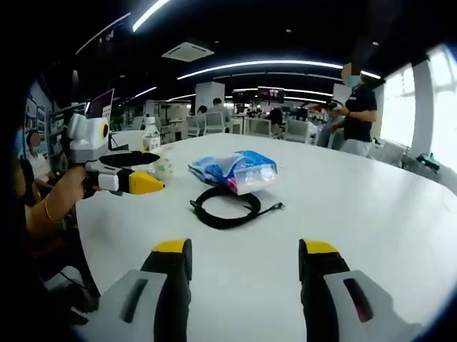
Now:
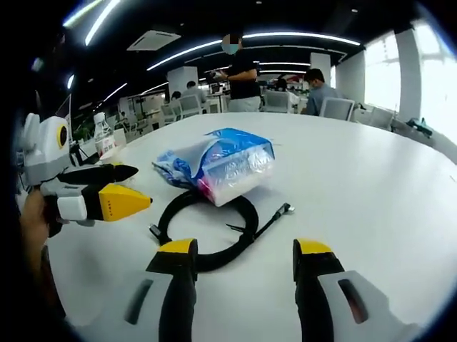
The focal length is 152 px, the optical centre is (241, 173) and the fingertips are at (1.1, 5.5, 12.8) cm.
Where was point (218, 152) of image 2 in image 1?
[242, 164]
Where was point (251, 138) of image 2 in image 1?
[264, 159]
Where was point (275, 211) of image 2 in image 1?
[272, 205]
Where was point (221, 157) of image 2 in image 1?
[244, 167]
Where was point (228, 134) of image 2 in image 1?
[250, 154]
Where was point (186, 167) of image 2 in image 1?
[218, 170]
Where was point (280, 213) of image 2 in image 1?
[275, 207]
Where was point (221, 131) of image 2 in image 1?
[245, 152]
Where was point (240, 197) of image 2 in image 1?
[250, 193]
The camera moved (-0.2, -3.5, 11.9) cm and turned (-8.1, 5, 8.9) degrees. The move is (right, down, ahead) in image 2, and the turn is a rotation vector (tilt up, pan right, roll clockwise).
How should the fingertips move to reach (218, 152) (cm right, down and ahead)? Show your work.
Same point in image 1: (242, 164)
Lens distortion: small
Corrected for the turn = (242, 164) rotated by (8.1, -5, -8.9) degrees = (226, 143)
Parallax in y = 143 - 152 = -9 px, too small to triangulate
Depth by eye ≈ 17.4 cm
Right of the camera ≈ -2.8 cm
Down from the camera ≈ -2.5 cm
From the fingertips = (right, down, depth) - fingertips = (-2.8, -2.5, 17.4) - (1.1, 5.5, 12.8) = (-3.9, -8.0, 4.6) cm
Would the fingertips close on that exact spot? no
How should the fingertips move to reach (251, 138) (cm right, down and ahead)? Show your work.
Same point in image 1: (264, 159)
Lens distortion: small
Corrected for the turn = (264, 159) rotated by (8.1, -5, -8.9) degrees = (247, 135)
Parallax in x = 247 - 251 = -4 px, too small to triangulate
Depth by eye ≈ 19.6 cm
Right of the camera ≈ 1.3 cm
Down from the camera ≈ -4.7 cm
From the fingertips = (right, down, depth) - fingertips = (1.3, -4.7, 19.6) - (1.1, 5.5, 12.8) = (0.2, -10.2, 6.8) cm
Would the fingertips close on that exact spot? no
